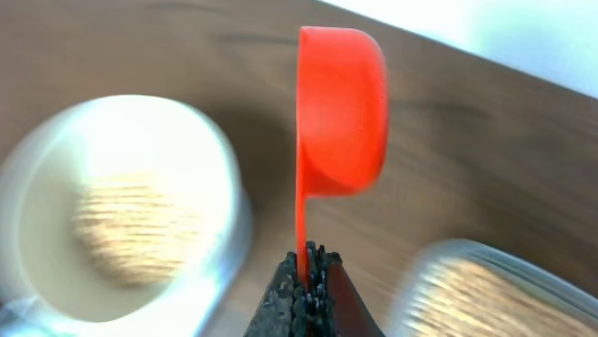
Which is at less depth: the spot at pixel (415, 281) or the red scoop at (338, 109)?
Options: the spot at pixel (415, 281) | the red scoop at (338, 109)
the red scoop at (338, 109)
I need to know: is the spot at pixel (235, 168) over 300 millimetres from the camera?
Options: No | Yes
Yes
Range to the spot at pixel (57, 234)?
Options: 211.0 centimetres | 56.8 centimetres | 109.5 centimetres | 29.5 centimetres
29.5 centimetres
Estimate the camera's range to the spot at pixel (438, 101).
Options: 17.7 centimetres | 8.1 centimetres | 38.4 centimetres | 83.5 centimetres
38.4 centimetres
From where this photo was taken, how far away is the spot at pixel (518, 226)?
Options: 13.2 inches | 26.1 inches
13.2 inches
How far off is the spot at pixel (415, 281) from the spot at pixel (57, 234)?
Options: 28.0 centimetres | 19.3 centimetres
28.0 centimetres
